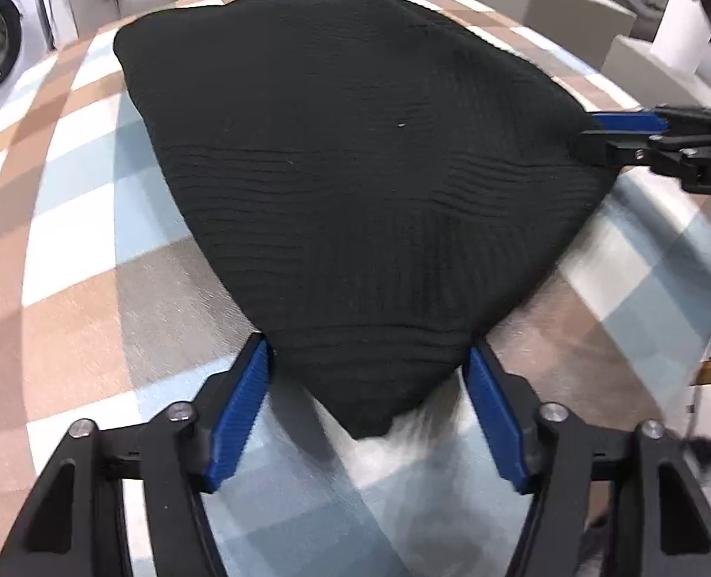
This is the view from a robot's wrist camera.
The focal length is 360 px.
1. Depth of point x=106, y=404 from the viewer?
135 millimeters
2. Tell me the distance from the camera to point x=60, y=279.
164 millimeters
3. So how far away from us is point x=502, y=202 in this picture?
173 millimeters
4. What is the true 3D distance from point x=83, y=76 to point x=106, y=404?
414 millimeters
5. Check whether the distance from the camera to point x=555, y=413 exceeds 30 millimeters. Return a boolean.
true
6. Compute the depth of point x=83, y=76 in camera coordinates.
293 millimeters
